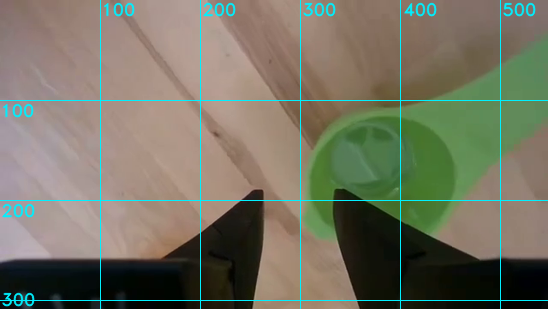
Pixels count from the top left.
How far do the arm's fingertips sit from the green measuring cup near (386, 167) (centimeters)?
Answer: 7.4 centimeters
